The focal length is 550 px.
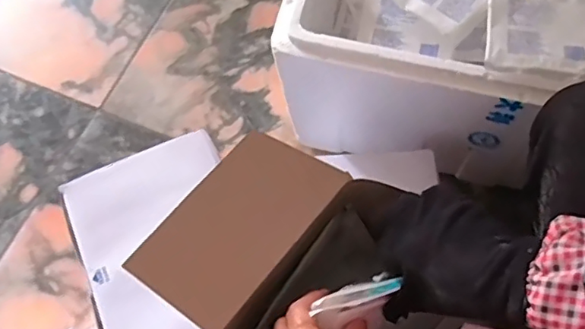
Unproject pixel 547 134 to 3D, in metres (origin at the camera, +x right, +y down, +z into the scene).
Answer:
(0.218, -0.025, 0.446)

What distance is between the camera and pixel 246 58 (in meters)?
0.967

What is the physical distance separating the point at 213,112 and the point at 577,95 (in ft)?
2.042

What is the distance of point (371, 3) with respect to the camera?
0.671m

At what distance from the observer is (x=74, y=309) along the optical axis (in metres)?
0.850

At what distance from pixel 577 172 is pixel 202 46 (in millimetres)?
717

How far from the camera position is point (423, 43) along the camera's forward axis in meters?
0.644

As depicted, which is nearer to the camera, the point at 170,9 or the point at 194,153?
the point at 194,153

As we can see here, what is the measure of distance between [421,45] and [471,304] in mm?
347

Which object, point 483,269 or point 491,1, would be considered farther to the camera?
point 491,1

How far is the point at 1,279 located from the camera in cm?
88.2

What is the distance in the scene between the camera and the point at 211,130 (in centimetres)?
92.6

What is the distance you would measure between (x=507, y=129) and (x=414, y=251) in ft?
0.928

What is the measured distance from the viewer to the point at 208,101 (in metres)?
0.941

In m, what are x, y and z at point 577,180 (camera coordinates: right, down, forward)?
(0.225, 0.013, 0.410)

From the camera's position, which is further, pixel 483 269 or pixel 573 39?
pixel 573 39

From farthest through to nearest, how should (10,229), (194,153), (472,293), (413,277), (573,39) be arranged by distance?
(10,229)
(194,153)
(573,39)
(413,277)
(472,293)

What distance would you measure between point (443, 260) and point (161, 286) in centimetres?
22.4

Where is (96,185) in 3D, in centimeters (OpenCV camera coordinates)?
(-23.4, 2.5, 70.1)

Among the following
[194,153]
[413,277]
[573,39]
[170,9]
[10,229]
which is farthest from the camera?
[170,9]

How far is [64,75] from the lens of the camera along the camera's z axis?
98.9 cm

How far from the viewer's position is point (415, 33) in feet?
2.125

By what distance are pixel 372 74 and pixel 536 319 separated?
1.100 feet
